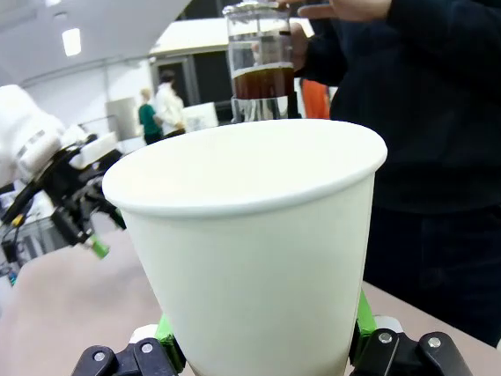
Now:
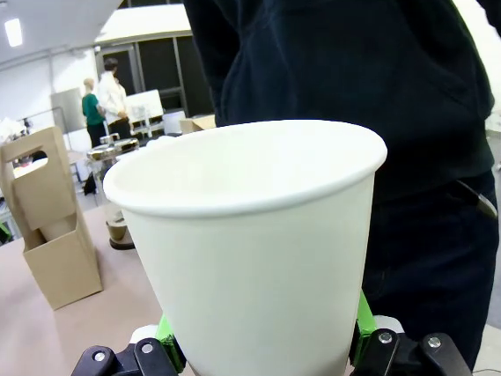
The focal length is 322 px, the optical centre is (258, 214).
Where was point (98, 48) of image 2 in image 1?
[153, 59]
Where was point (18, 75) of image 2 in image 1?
[74, 82]
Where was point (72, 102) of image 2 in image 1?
[127, 111]
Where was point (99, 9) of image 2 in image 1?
[154, 22]
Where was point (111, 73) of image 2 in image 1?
[168, 85]
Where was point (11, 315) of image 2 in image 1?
[124, 287]
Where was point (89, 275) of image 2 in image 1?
hidden
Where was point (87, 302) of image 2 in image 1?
hidden
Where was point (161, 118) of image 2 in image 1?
hidden
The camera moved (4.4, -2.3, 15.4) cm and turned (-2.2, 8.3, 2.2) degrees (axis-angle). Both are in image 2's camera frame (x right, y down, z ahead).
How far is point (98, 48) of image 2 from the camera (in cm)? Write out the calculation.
Match in image 1: (153, 59)
Lens distortion: too large to triangulate
Depth by eye ≈ 497.7 cm
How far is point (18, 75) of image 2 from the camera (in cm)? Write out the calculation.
Match in image 1: (74, 82)
Lens distortion: too large to triangulate
Depth by eye ≈ 425.8 cm
